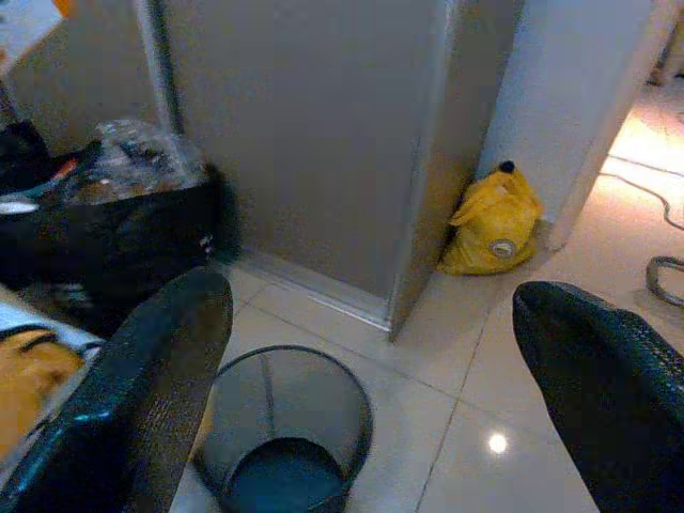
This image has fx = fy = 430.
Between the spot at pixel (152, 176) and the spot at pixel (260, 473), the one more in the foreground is the spot at pixel (260, 473).
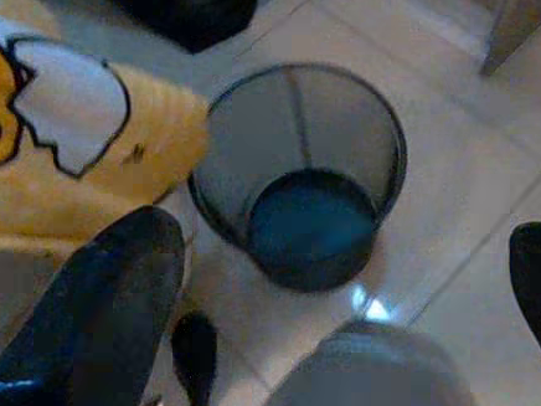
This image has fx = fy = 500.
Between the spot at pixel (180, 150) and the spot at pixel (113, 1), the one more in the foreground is the spot at pixel (180, 150).
